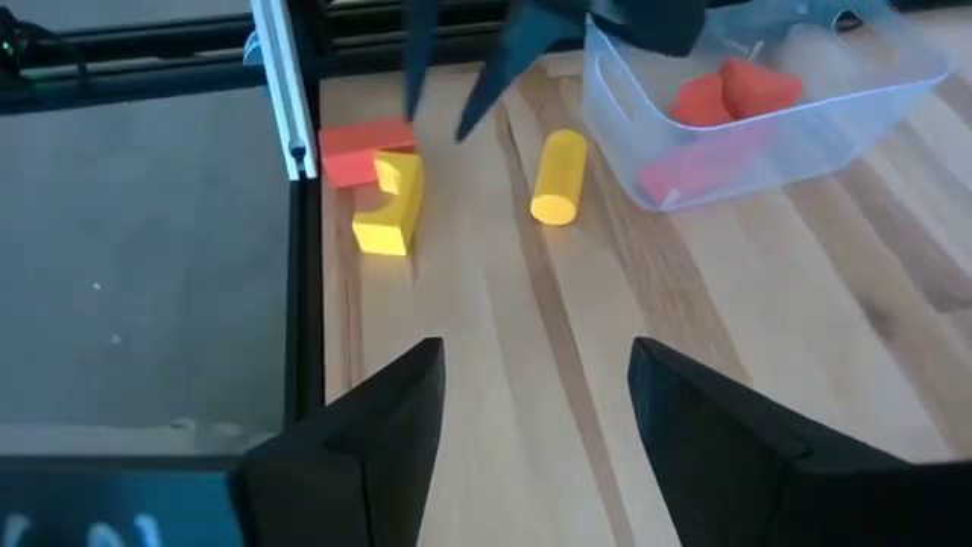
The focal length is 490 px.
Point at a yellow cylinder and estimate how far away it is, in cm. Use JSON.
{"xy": [558, 175], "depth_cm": 31.7}
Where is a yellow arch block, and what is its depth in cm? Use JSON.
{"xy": [391, 205], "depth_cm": 30.2}
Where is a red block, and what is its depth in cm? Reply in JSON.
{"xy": [365, 145], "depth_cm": 32.1}
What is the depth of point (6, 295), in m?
1.161
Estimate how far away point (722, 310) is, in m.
0.294
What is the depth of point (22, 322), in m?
1.123
